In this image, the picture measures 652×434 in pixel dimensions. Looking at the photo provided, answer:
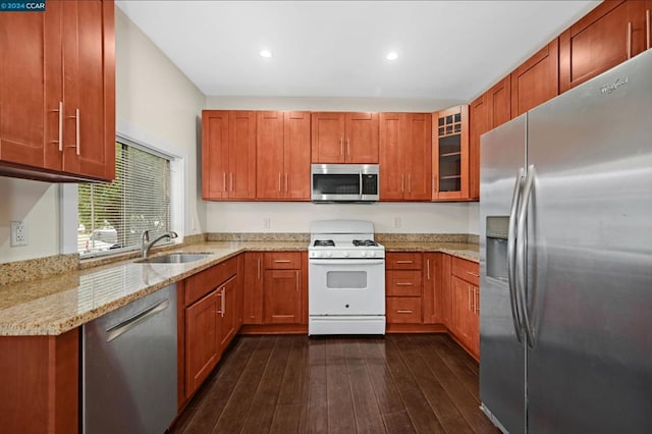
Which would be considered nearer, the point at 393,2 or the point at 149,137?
the point at 393,2

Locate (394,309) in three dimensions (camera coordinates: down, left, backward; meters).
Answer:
(0.96, -0.71, -3.25)

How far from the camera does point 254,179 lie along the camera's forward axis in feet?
11.5

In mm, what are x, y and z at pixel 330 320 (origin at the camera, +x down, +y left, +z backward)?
(1049, -46, -3174)

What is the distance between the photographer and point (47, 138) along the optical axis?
4.00 feet

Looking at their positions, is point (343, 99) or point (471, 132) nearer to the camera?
point (471, 132)

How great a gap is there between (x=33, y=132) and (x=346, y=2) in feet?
6.15

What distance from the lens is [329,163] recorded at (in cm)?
351

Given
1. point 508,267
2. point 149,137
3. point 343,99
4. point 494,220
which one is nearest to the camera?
point 508,267

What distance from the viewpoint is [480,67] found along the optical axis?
299 cm

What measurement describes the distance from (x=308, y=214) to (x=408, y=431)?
2.49 m

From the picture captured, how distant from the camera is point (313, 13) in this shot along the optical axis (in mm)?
2174

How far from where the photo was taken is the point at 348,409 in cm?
200

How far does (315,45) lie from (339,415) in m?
2.73

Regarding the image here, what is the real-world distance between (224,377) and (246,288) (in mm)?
973

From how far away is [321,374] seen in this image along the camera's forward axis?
244 centimetres

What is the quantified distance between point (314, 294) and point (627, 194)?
2.59 meters

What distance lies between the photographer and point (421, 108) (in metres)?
3.84

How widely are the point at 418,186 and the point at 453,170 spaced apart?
0.41 metres

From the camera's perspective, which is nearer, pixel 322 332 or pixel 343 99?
pixel 322 332

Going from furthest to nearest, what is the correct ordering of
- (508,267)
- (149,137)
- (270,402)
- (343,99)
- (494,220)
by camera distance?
(343,99)
(149,137)
(270,402)
(494,220)
(508,267)

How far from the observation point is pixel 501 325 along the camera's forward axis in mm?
1691

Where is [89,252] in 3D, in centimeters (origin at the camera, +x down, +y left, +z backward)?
(23, 157, -207)
